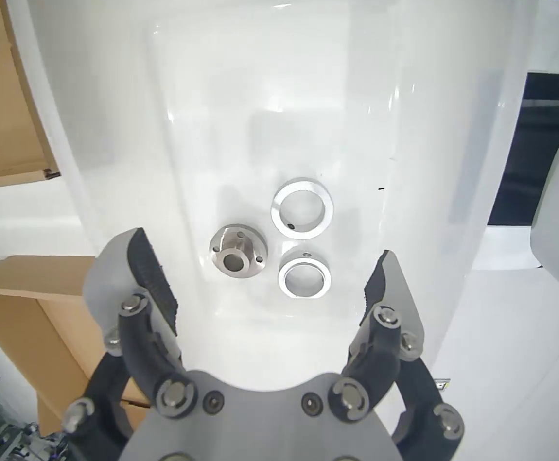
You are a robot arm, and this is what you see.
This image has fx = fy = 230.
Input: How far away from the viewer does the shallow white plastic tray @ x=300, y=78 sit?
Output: I'd say 0.166 m.
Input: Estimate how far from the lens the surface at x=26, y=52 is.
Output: Roughly 0.162 m from the viewpoint.
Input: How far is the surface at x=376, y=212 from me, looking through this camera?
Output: The depth is 0.199 m.
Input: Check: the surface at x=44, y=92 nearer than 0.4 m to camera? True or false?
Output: True.
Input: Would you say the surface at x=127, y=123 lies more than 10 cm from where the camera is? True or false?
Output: True.
